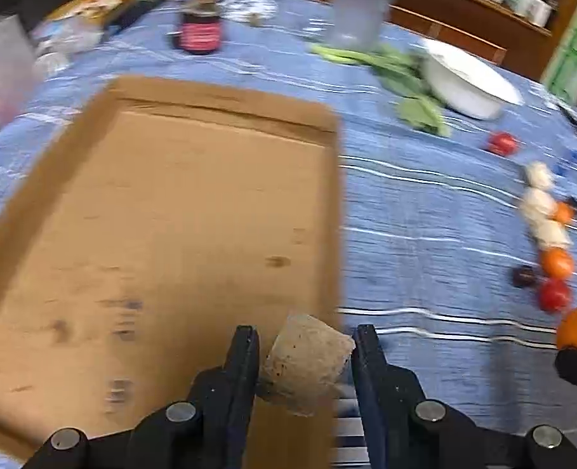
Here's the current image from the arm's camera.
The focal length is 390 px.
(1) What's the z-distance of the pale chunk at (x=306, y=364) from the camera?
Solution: 4.0 in
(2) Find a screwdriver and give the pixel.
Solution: Screwdriver not visible
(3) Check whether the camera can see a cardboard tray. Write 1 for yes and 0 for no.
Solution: 1
